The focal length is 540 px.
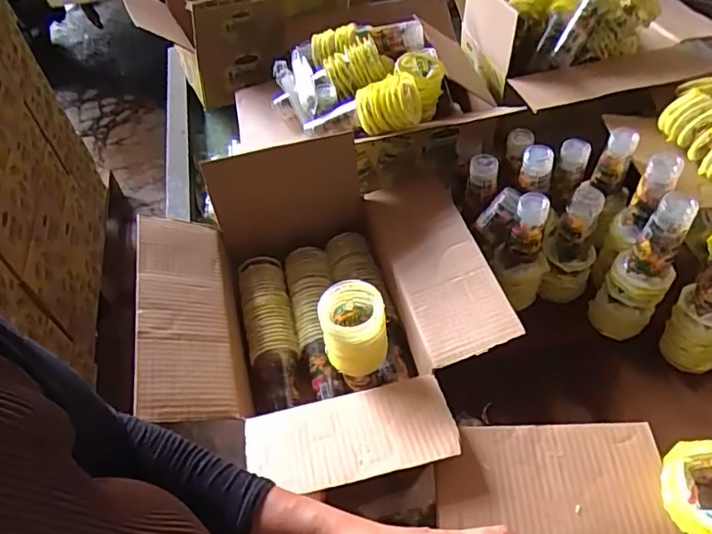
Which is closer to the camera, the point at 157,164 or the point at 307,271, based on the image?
the point at 307,271

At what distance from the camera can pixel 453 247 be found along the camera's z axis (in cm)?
74.9

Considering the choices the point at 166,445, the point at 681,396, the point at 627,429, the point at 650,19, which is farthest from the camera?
the point at 650,19

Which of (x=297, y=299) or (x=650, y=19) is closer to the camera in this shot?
(x=297, y=299)

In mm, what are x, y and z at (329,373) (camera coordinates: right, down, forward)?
(-37, 148, 744)

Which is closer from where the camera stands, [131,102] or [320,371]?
[320,371]

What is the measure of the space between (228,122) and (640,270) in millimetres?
843

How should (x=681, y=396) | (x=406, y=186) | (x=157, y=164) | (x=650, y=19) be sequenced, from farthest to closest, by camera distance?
(x=157, y=164) → (x=650, y=19) → (x=406, y=186) → (x=681, y=396)

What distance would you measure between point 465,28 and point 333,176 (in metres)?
0.48

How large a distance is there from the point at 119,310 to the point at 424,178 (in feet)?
4.15

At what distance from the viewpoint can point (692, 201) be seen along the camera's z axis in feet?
2.12

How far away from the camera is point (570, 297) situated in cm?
84.3

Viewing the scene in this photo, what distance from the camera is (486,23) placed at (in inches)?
40.66

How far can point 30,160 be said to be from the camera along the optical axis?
54.47 inches

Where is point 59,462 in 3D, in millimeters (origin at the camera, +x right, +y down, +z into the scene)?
(-144, 95, 257)

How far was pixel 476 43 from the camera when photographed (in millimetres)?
1058

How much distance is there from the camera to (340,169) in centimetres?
82.3

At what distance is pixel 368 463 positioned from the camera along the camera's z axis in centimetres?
56.0

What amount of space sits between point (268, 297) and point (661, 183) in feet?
1.83

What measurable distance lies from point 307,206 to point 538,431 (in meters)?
0.48

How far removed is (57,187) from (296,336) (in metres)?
1.07

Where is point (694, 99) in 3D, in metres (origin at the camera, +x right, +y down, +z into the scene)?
(0.505, -0.250, 0.813)

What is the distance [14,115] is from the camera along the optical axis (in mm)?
1359
